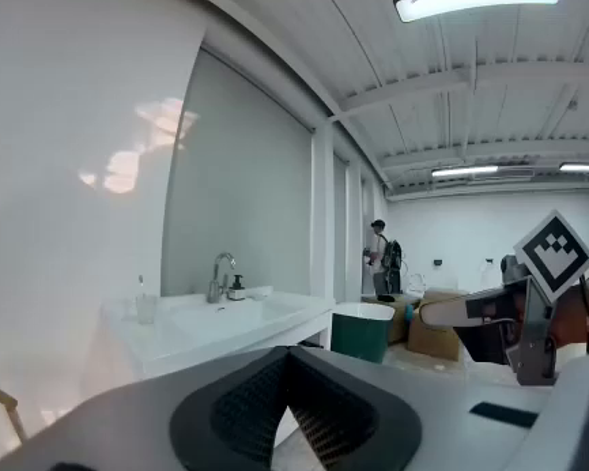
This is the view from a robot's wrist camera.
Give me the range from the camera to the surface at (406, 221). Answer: 15.4 ft
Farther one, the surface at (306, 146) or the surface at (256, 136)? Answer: the surface at (306, 146)
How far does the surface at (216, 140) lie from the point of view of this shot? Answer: 4.3 ft
